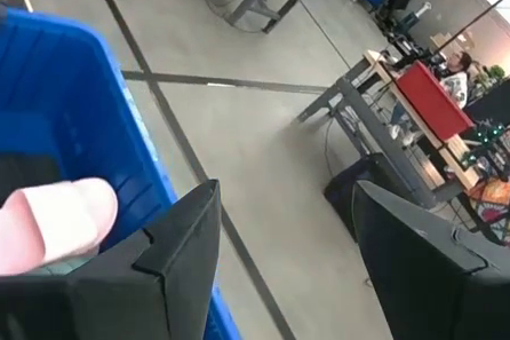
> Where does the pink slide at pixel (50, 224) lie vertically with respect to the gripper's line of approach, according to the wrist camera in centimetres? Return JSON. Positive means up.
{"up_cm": -19.8}
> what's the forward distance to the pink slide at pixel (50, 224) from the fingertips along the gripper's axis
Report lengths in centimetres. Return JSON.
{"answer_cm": 26.9}
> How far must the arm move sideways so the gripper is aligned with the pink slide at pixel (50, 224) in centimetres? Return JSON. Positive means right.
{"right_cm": -25.5}
